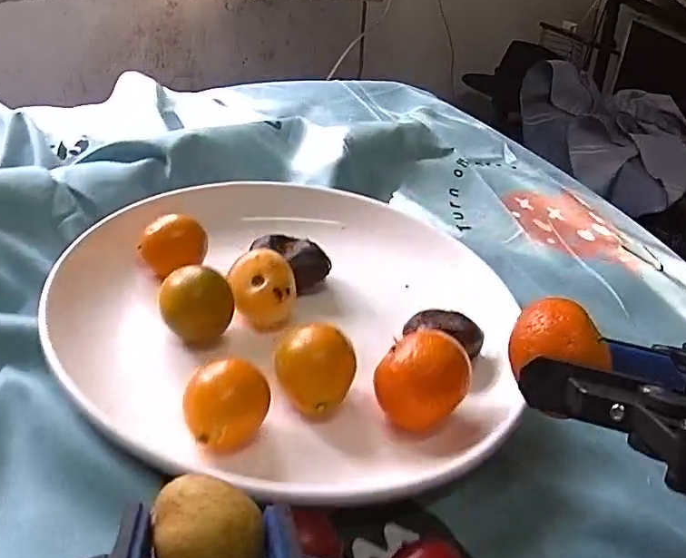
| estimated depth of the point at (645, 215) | 993 mm |
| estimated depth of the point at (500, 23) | 1374 mm |
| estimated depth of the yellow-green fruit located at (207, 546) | 110 mm |
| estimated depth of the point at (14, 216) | 311 mm |
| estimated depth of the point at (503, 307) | 315 mm |
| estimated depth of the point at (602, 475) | 257 mm |
